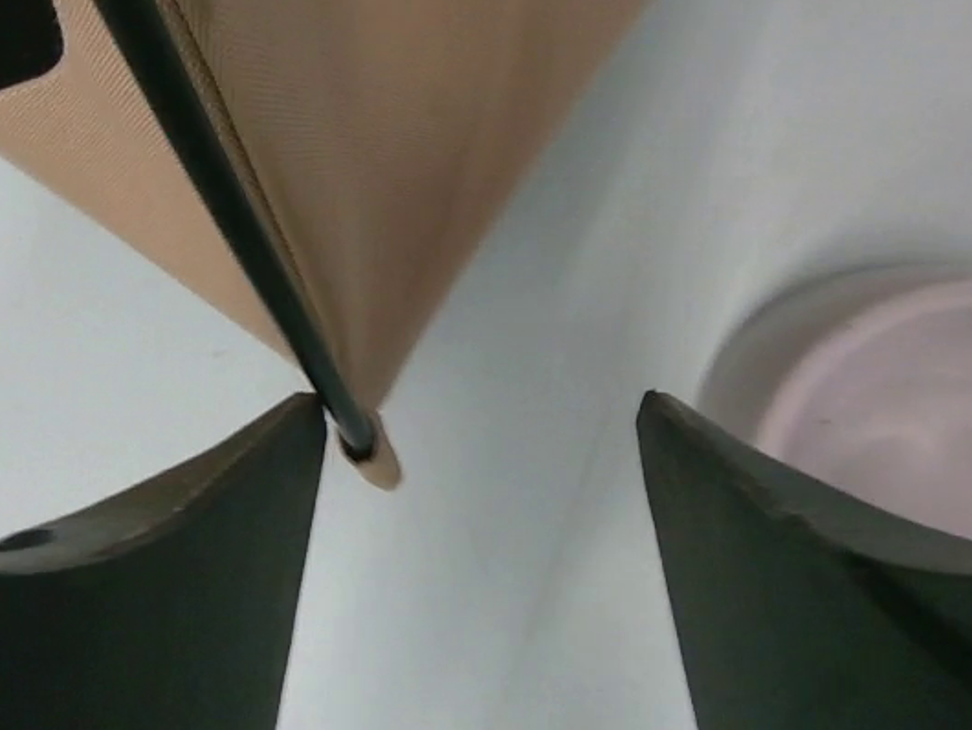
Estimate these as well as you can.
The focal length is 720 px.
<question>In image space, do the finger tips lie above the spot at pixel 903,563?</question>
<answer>yes</answer>
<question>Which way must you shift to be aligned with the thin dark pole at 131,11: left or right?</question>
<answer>left</answer>
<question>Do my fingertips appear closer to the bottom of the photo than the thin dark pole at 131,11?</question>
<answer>yes</answer>
